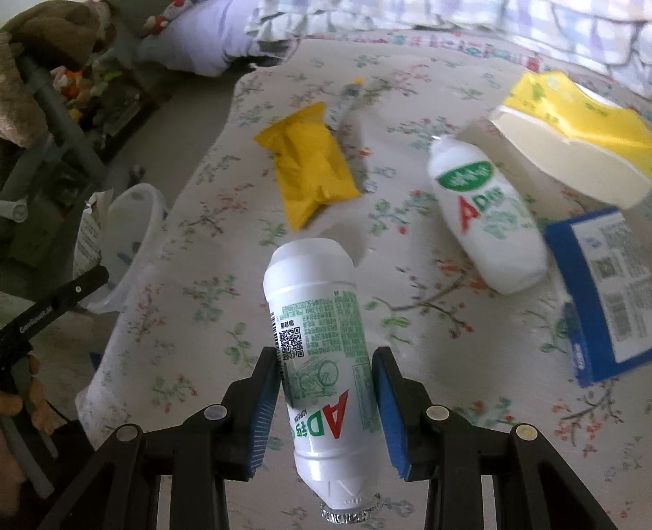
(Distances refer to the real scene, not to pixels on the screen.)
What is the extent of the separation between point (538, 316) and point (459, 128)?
0.475ft

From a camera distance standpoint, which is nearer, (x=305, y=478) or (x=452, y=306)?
(x=305, y=478)

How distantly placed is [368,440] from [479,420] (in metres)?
0.07

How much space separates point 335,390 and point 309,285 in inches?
1.66

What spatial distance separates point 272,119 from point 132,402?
304 mm

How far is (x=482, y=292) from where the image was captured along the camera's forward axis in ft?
0.43

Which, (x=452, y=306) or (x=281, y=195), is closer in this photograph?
(x=452, y=306)

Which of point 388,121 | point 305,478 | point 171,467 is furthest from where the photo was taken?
point 388,121

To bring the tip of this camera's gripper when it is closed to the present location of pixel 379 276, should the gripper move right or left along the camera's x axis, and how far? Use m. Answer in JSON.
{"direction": "right", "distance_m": 0.030}

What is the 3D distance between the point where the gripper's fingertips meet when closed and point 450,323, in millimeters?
66

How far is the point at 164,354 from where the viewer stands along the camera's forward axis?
184 millimetres

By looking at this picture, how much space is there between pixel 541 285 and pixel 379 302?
0.10 meters

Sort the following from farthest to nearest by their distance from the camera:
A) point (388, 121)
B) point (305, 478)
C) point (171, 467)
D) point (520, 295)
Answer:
1. point (388, 121)
2. point (520, 295)
3. point (305, 478)
4. point (171, 467)

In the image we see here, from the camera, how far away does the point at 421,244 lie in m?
0.15

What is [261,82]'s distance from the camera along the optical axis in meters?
0.27

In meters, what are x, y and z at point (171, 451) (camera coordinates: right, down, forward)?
(-0.044, 0.051, 0.055)

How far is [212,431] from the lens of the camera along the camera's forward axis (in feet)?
0.20

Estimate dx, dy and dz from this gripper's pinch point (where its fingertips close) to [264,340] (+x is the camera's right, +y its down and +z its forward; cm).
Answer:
(-4.1, 0.7, 3.6)

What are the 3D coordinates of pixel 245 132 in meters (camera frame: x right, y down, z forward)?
(-0.082, -0.142, 0.242)

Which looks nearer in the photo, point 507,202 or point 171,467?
point 171,467

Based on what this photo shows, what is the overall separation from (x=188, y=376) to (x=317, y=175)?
0.581 feet

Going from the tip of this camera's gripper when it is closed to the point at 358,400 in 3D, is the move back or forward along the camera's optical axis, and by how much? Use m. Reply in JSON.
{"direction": "back", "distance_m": 0.034}

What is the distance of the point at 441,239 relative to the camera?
0.491 ft

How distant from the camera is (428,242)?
0.15m

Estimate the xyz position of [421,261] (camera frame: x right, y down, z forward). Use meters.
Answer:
(0.056, -0.006, 0.149)

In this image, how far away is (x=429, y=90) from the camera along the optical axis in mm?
188

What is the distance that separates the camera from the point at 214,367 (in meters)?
0.17
